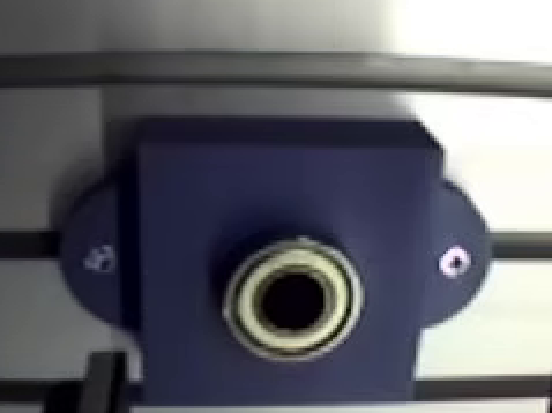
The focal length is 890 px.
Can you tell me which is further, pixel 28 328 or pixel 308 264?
pixel 28 328

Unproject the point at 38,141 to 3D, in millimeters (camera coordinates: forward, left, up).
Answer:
(228, 62, 18)

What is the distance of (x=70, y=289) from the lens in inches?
9.29

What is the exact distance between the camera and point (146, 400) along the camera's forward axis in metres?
0.23

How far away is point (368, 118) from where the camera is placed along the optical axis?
231 mm

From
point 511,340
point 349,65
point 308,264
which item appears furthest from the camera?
point 511,340

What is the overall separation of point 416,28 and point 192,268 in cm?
8.5

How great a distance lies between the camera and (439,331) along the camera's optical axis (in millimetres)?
264

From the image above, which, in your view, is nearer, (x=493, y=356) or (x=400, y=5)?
(x=400, y=5)

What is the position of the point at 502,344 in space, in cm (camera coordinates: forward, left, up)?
(26.8, -7.1, -4.2)

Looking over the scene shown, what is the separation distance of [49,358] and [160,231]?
2.67 inches

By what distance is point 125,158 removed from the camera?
229 millimetres

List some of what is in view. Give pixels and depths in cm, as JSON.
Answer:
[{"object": "blue housing", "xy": [209, 197], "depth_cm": 21.3}, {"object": "bearing", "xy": [294, 296], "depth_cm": 22.2}]

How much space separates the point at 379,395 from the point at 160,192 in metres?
0.08

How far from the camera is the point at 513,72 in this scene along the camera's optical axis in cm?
24.0

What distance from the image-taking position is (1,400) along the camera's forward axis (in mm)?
260

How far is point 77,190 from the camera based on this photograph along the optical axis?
235 millimetres

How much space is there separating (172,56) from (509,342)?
0.13 meters
